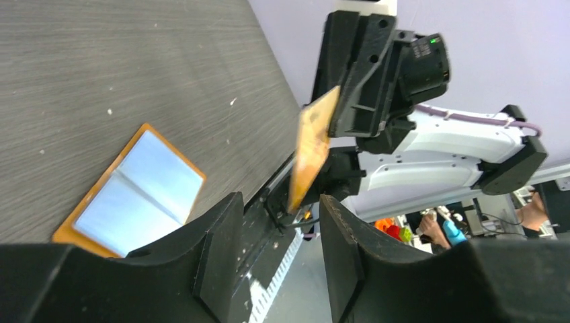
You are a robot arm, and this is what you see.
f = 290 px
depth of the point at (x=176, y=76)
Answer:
Somewhere near 409 mm.
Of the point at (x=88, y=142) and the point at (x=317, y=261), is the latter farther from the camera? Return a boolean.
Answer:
true
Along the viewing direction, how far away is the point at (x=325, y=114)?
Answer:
Close to 194 mm.
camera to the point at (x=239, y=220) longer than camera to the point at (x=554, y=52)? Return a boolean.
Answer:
false
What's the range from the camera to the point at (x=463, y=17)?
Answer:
618 mm, roughly.
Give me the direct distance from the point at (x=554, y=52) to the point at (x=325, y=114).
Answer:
My estimate is 690 mm.
